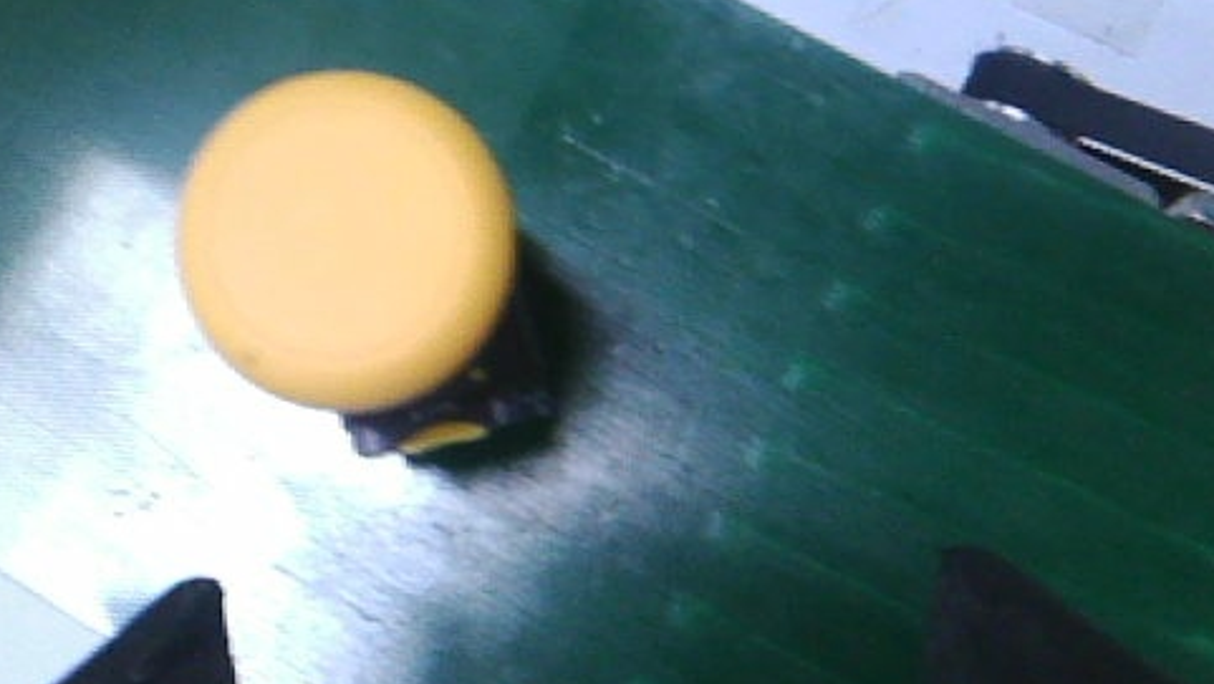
**3.7 inches of clearance, enough for the yellow button? Return a boolean.**
true

**How far off is the yellow button from whoever took this picture? Say it as you would aloud.**
five inches

